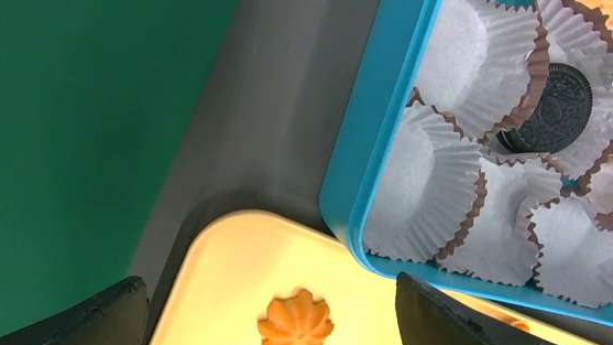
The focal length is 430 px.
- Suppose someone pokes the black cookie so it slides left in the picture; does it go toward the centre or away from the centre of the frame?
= toward the centre
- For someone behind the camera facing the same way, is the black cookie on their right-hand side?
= yes
